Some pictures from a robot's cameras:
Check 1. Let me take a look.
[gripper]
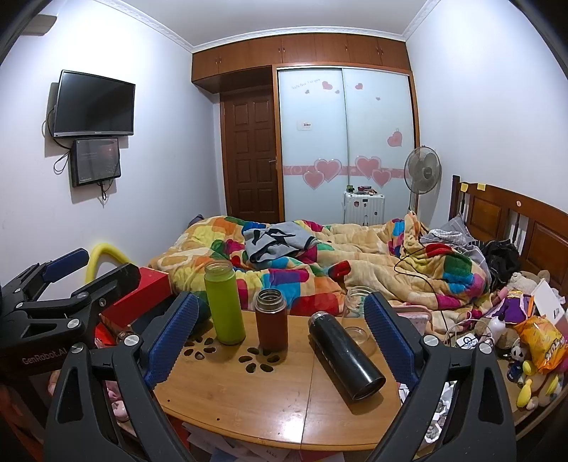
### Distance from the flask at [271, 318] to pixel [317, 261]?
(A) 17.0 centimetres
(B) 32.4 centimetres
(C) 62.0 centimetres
(C)

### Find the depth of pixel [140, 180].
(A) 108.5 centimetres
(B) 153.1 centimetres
(B)

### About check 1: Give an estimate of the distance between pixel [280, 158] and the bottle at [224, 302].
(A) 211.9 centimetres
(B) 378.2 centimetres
(A)

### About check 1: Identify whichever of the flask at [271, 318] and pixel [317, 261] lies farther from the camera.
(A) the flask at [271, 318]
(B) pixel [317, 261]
(B)

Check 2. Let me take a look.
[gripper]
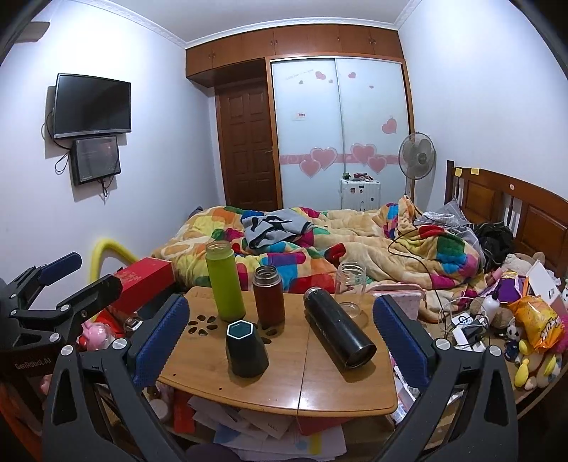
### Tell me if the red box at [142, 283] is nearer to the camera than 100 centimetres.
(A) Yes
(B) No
(A)

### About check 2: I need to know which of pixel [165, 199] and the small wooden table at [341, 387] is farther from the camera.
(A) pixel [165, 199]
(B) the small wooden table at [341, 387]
(A)

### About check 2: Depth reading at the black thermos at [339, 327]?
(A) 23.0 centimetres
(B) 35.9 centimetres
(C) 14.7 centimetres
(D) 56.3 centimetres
(B)

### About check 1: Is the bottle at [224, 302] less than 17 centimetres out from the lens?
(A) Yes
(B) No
(B)

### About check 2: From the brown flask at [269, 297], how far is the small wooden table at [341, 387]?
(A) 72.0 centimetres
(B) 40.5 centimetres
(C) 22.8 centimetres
(C)

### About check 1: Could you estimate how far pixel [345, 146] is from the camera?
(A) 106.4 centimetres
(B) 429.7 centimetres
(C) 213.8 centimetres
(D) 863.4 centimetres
(C)

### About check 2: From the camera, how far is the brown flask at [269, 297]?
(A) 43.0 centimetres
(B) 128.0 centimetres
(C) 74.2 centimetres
(A)

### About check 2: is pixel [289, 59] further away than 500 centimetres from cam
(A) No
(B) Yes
(A)

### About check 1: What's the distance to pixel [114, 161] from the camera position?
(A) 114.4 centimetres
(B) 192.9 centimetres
(A)

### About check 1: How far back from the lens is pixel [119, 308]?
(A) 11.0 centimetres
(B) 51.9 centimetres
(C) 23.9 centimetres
(B)

